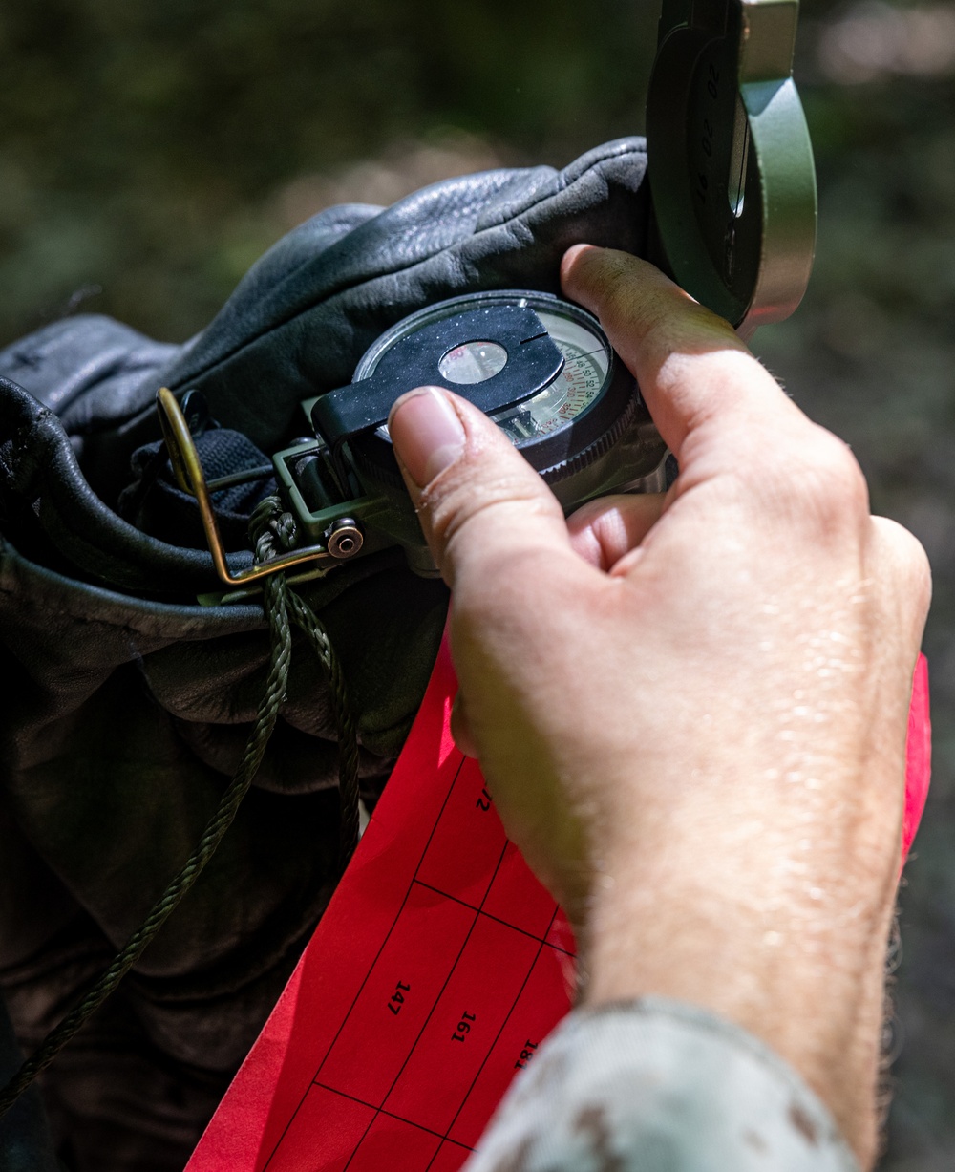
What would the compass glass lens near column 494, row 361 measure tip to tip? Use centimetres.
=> 4.8 cm
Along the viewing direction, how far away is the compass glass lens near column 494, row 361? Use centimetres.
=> 33.5 cm
